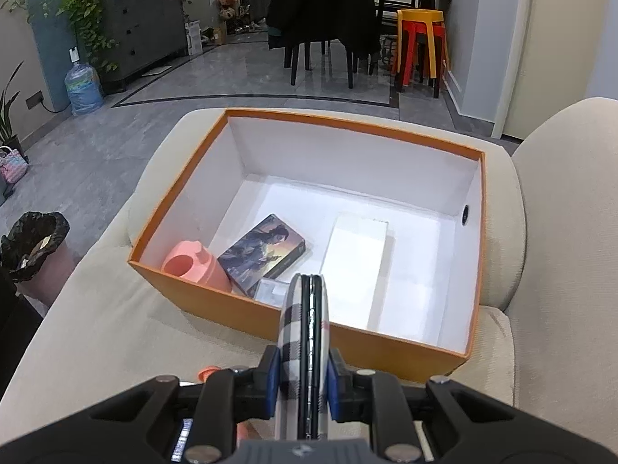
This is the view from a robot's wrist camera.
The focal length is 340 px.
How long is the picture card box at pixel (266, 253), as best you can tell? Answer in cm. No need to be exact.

Approximately 9 centimeters.

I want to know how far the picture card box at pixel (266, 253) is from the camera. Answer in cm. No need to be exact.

Approximately 37 centimeters.

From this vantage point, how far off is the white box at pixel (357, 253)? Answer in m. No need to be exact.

Approximately 0.35 meters.

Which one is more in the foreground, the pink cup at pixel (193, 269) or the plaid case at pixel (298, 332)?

The plaid case.

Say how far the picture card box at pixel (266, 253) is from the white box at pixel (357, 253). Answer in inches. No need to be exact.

Approximately 4 inches.

